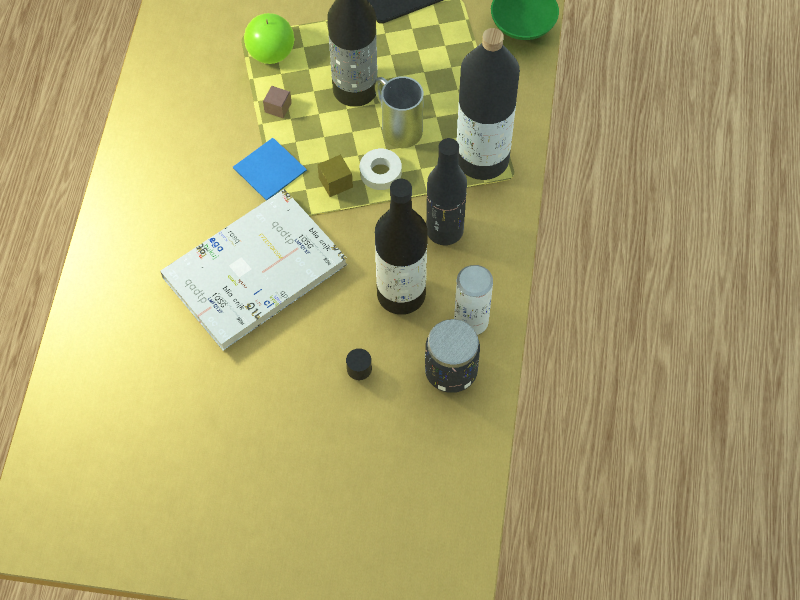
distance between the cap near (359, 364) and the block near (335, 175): 1.1ft
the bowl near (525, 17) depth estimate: 8.1ft
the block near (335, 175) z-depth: 7.4ft
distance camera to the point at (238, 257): 7.3ft
